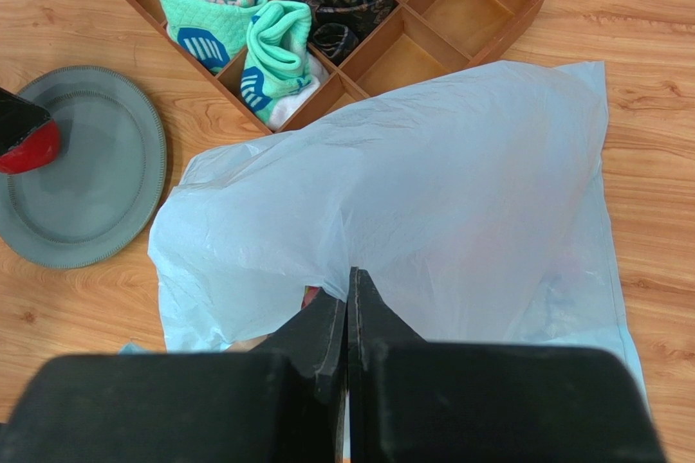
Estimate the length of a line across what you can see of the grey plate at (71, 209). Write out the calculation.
Physical span: about 22.0 cm
Edges: (32, 261), (124, 77)
Apparent span = sqrt((124 - 32)^2 + (261 - 77)^2) = 206 px
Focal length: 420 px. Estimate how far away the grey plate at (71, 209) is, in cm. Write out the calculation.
Distance from the camera = focal length * physical span / apparent span = 420 * 22.0 / 206 = 44.9 cm
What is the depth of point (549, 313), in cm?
36.2
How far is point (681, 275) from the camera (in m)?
0.36
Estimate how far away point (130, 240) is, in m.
0.42
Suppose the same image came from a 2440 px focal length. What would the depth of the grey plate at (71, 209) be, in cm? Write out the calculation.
Distance from the camera = focal length * physical span / apparent span = 2440 * 22.0 / 206 = 260.6 cm
